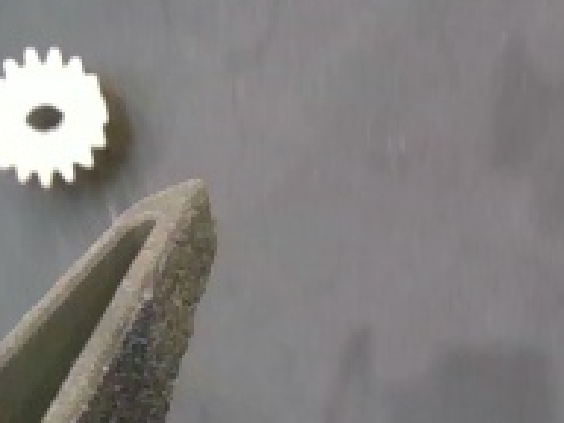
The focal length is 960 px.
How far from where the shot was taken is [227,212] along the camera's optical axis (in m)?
0.358

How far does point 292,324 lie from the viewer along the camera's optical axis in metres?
0.348

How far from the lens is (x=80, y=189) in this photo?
0.370 meters

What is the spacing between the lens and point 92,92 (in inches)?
13.60

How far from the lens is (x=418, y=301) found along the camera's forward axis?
1.115 ft

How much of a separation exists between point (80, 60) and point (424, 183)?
13.4 centimetres

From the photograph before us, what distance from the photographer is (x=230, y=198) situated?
358mm

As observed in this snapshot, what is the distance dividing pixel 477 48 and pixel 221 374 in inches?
5.89

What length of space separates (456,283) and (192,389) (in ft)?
0.333

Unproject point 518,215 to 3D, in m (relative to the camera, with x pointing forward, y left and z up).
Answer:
(0.336, -0.085, -0.001)

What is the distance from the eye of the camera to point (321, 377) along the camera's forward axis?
344 mm

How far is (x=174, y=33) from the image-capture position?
0.370 meters

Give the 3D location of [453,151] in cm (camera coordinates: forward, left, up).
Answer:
(34.3, -6.2, 2.2)

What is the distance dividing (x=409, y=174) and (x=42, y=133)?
0.127m

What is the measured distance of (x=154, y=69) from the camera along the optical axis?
0.370m

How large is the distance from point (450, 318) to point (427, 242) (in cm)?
2.9

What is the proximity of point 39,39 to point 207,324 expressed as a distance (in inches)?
4.82

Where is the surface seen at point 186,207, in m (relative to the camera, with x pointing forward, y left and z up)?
(0.125, 0.011, 0.000)
